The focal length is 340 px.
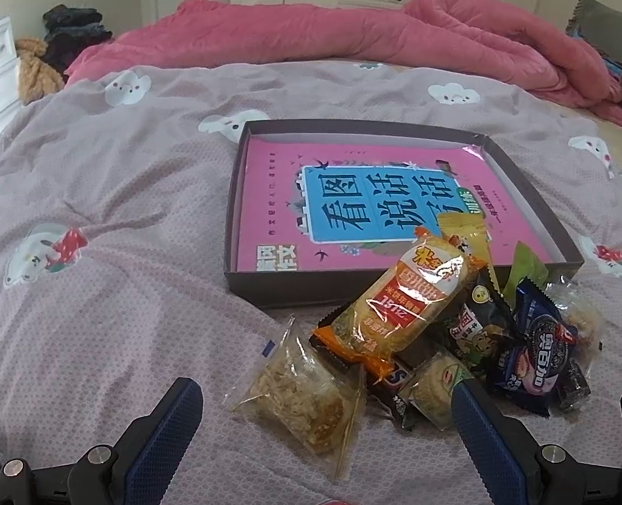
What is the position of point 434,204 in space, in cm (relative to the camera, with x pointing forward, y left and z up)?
(32.0, -11.9, 4.9)

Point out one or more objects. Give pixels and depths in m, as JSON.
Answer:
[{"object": "lilac quilt", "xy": [85, 330], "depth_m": 0.203}, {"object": "pink book", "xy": [270, 196], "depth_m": 0.313}, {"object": "orange bread pack", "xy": [409, 308], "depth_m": 0.180}, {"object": "blue cookie pack", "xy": [538, 352], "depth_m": 0.173}, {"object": "shallow dark box", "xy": [256, 292], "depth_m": 0.222}]

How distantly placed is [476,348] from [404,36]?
0.781 m

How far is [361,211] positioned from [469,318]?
153mm

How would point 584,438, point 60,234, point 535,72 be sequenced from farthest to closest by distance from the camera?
point 535,72, point 60,234, point 584,438

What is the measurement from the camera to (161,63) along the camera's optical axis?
577mm

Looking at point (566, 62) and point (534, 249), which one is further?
point (566, 62)

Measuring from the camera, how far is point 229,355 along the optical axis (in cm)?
19.9

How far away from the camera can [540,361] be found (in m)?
0.172

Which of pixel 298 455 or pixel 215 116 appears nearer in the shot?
pixel 298 455

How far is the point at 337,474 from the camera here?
158 millimetres

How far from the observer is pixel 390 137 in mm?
390

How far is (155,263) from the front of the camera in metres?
0.227

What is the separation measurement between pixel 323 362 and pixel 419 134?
32.1cm

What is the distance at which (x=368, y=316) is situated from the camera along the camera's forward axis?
7.12 inches

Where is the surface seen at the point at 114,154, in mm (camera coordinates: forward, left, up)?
(350, 232, 121)

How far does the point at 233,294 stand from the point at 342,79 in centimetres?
44.5

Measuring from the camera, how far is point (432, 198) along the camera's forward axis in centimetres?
32.6
